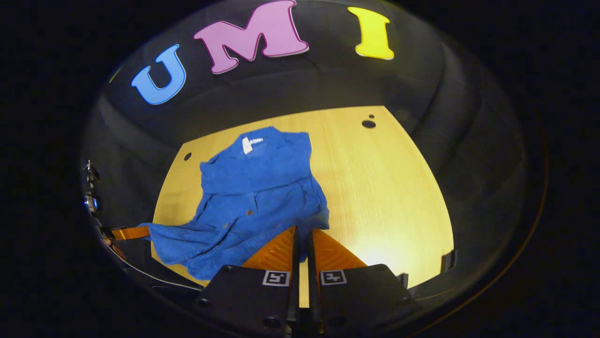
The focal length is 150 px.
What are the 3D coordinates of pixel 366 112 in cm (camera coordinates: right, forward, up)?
(28.6, 57.0, 29.8)

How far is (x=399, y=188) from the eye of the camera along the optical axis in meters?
0.35

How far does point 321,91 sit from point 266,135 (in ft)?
1.00

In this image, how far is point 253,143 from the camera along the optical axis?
0.56 metres

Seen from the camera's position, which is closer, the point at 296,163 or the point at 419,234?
the point at 419,234

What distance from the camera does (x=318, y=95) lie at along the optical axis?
0.55 m

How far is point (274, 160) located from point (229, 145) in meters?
0.27

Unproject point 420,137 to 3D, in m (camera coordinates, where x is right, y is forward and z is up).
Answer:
(0.682, 0.635, 0.228)

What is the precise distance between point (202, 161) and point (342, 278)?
0.68 metres

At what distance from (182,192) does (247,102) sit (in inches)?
20.17

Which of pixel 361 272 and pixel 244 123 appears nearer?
pixel 361 272

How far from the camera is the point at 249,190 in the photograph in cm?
41.3

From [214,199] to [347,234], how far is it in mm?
402

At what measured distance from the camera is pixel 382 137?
472mm

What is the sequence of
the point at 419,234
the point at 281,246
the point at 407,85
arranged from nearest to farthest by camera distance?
the point at 281,246
the point at 419,234
the point at 407,85

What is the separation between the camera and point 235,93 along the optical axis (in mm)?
489

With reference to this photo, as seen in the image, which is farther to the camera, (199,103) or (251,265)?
(199,103)

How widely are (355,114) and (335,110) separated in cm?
9.2

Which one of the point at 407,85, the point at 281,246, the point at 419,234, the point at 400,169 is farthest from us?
the point at 407,85

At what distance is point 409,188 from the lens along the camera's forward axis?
342 millimetres

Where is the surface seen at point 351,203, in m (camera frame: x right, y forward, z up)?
(0.127, 0.356, -0.089)

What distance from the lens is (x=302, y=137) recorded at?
1.700 feet

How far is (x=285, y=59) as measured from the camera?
0.37m
